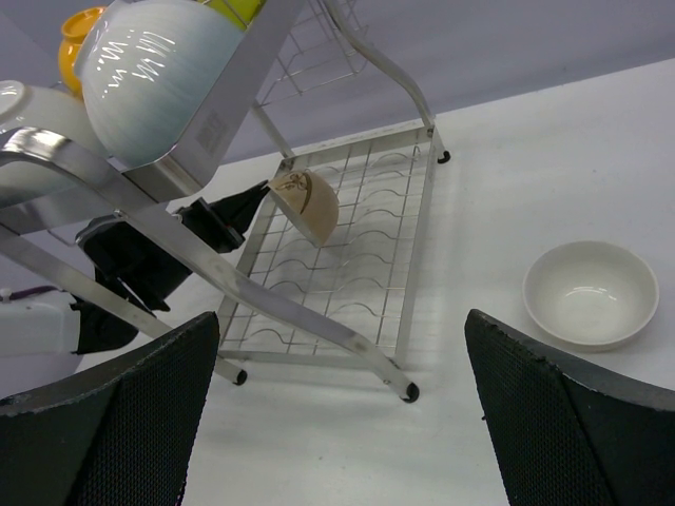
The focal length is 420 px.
the spot at pixel (x=121, y=333) range from camera ... 47.9 cm
the spot at pixel (x=629, y=308) distance from the spot at pixel (x=471, y=387) ... 17.6 cm
depth offset the spot at pixel (x=143, y=289) relative to the spot at pixel (x=547, y=439) ... 39.0 cm
Euclidean distance the spot at pixel (x=121, y=333) to the spot at pixel (x=143, y=289) ... 5.8 cm
the spot at pixel (x=176, y=420) depth ... 11.0 cm
the spot at pixel (x=387, y=115) minus the spot at pixel (x=471, y=387) depth ... 33.3 cm
the spot at pixel (x=629, y=308) camera depth ... 40.9 cm
